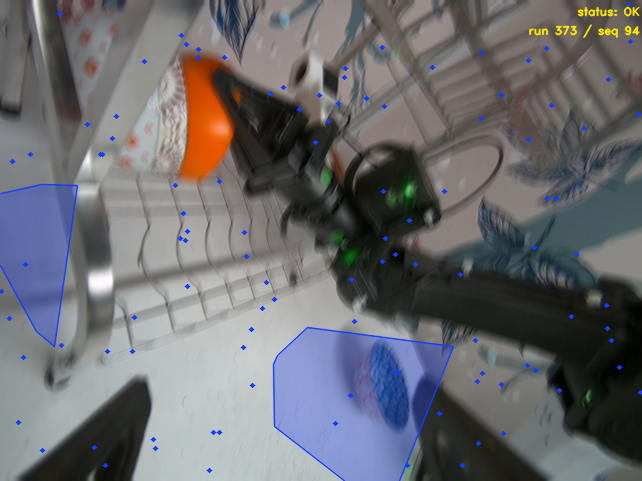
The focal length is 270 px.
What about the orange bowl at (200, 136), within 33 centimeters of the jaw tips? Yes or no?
Yes.
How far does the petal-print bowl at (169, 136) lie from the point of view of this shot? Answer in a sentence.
From the lens, the petal-print bowl at (169, 136) is about 21.7 centimeters away.
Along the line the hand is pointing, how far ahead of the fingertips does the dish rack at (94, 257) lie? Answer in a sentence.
The approach depth from the fingertips to the dish rack at (94, 257) is about 4.2 centimeters.
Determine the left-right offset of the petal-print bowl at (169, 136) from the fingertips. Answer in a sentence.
In the left-right direction, the petal-print bowl at (169, 136) is displaced from the claw by 8.7 centimeters to the left.
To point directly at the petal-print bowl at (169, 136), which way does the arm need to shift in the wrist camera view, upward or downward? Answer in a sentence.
Pointing the TCP at the petal-print bowl at (169, 136) means moving it in the image up.
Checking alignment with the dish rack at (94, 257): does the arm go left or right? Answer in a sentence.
The dish rack at (94, 257) is positioned to the gripper's left.
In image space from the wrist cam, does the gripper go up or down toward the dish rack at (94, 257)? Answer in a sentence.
For the fingers to point right at the dish rack at (94, 257), the wrist-cam view says move up.
